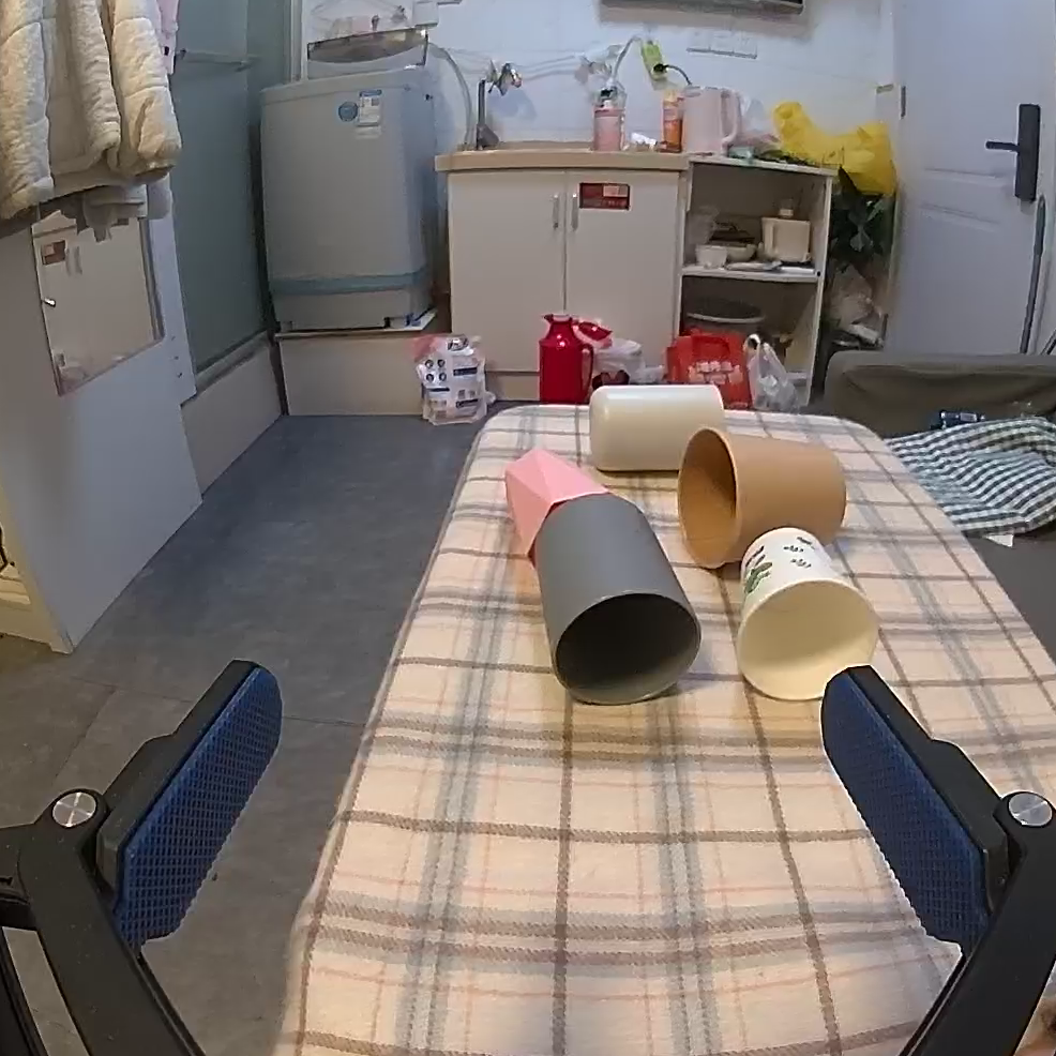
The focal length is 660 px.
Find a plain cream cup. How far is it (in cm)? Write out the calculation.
Pixel: (658, 426)
Edges: (657, 385), (657, 473)
Size in pixels = 473 − 385 = 88 px
Real size ≈ 7.2 cm
Distance = focal length × real size ÷ size in pixels = 660 × 7.2 ÷ 88 = 54.0 cm
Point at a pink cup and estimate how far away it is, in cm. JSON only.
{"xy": [548, 494], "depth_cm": 39.3}
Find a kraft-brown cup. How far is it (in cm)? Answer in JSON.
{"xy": [763, 494], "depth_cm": 38.4}
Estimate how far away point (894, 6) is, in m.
1.692
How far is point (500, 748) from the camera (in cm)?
29.2
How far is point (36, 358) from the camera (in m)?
0.909
